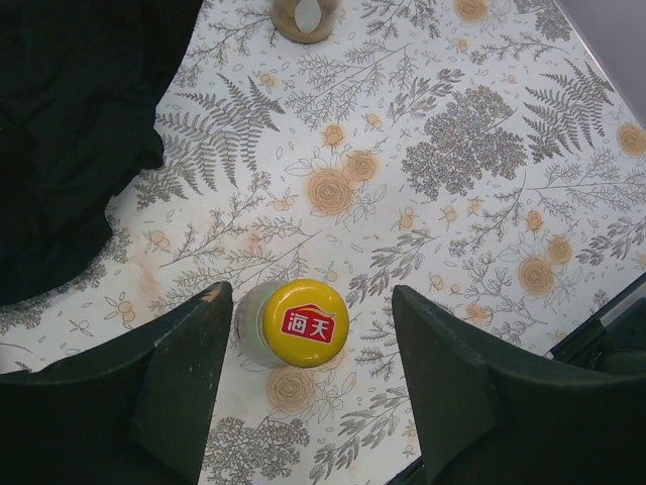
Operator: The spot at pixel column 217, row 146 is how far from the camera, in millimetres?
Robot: 349
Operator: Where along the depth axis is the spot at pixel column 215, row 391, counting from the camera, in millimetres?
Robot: 131
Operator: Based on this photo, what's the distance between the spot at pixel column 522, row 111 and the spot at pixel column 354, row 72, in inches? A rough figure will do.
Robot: 7
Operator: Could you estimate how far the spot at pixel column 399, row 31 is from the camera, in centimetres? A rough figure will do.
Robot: 41
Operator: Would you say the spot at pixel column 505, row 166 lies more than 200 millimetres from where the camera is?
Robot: Yes
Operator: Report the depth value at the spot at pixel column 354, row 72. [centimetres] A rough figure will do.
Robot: 39
